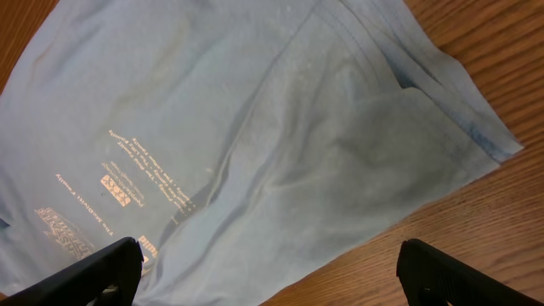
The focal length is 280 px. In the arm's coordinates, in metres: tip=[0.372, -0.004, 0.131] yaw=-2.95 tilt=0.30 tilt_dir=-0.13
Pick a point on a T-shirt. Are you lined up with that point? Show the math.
T-shirt: pixel (233, 130)
Spot straight below the gripper: (320, 140)
Error right in the picture ≈ -0.077 m
Error up in the picture ≈ 0.002 m
Picture right, in the arm's axes = (cos(yaw), sin(yaw)) = (cos(-2.95), sin(-2.95)) = (-0.982, -0.190)
Picture up, in the arm's axes = (-sin(yaw), cos(yaw)) = (0.190, -0.982)
Move = error right * picture right + error up * picture up = -0.077 * (-0.982, -0.190) + 0.002 * (0.190, -0.982) = (0.076, 0.013) m
New position = tip + move = (0.372, -0.004) + (0.076, 0.013) = (0.448, 0.009) m
Distance to move = sqrt(0.076^2 + 0.013^2) = 0.077 m
Lined up (within 0.02 m)? 0.077 >= 0.02, so no
